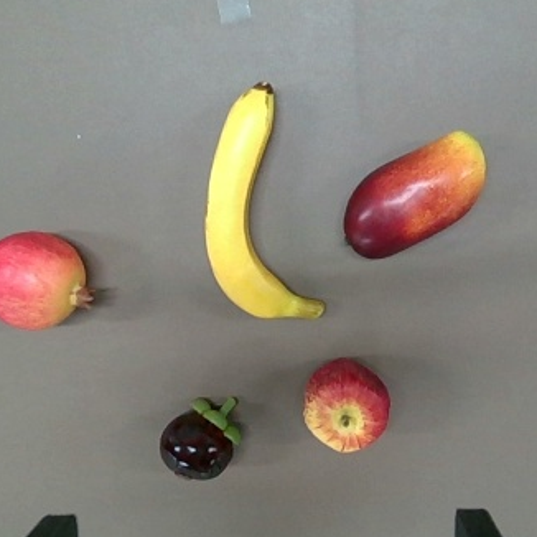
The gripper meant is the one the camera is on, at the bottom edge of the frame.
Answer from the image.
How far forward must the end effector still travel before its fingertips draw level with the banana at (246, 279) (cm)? 34.5 cm
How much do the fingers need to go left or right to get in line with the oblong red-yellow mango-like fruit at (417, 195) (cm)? Right 8.7 cm
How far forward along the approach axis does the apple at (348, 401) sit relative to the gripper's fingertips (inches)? 13.5 in
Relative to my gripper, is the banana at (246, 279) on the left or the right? Left
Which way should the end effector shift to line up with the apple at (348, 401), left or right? Right
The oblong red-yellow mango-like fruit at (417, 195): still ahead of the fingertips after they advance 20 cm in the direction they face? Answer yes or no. Yes
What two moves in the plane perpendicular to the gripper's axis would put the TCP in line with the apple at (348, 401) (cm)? Right 3.9 cm, down 6.0 cm
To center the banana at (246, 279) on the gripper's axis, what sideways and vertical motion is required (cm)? Left 4.2 cm, up 3.7 cm
